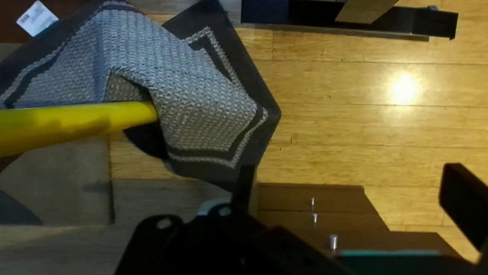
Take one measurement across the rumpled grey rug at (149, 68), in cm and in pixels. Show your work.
Real size ≈ 84.6 cm
Endpoints: (41, 32), (280, 113)
Size in the image = √((280 - 41)² + (113 - 32)²) = 252 px
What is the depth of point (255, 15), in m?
1.057
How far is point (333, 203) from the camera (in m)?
0.998
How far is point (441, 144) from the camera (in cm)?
115.0
